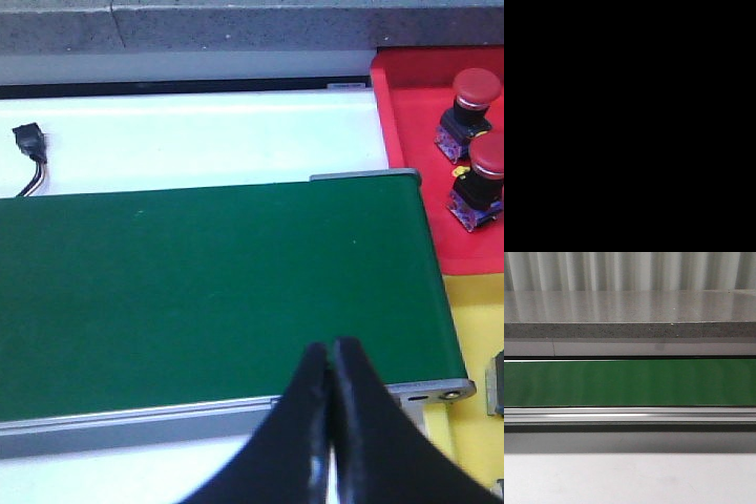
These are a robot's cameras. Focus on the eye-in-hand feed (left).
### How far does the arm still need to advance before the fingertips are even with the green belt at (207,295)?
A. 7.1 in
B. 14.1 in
A

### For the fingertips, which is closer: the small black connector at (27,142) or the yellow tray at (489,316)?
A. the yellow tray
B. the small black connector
A

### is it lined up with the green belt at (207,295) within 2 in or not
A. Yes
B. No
B

